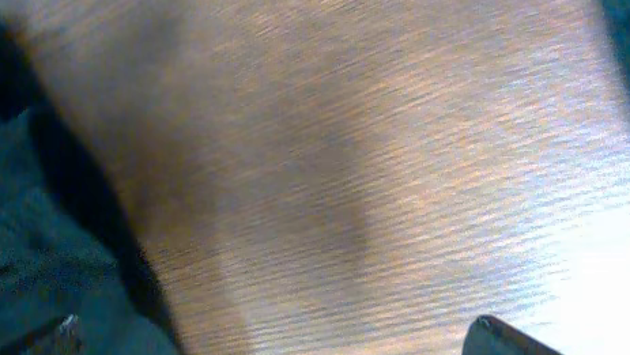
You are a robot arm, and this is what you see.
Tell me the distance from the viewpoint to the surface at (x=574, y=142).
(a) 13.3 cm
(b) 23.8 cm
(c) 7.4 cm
(a) 13.3 cm

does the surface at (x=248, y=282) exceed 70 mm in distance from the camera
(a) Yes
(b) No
(a) Yes

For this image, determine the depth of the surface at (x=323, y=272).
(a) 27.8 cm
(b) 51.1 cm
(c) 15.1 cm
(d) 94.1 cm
(c) 15.1 cm

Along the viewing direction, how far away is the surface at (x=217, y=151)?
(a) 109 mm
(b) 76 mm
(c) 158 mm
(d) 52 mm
(c) 158 mm

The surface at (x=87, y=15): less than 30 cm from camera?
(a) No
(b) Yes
(b) Yes

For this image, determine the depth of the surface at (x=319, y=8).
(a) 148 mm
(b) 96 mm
(a) 148 mm

